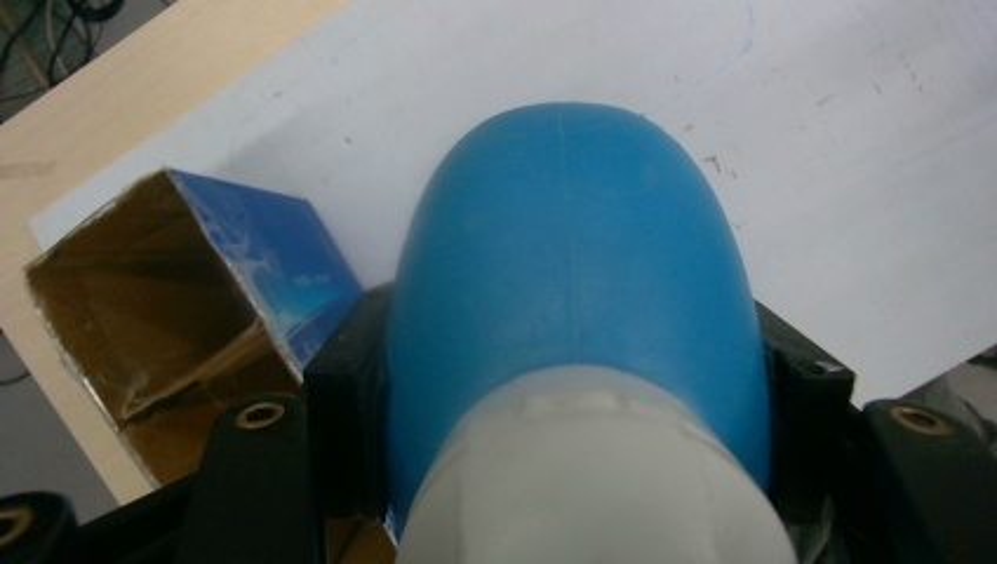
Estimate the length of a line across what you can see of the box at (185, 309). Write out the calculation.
Real span ≈ 18.2 cm
Edges: (86, 384), (314, 214)
Span in pixels = sqrt((314 - 86)^2 + (384 - 214)^2) = 284 px
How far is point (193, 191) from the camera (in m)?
0.262
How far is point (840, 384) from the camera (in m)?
0.072
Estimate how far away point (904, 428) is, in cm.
6.4
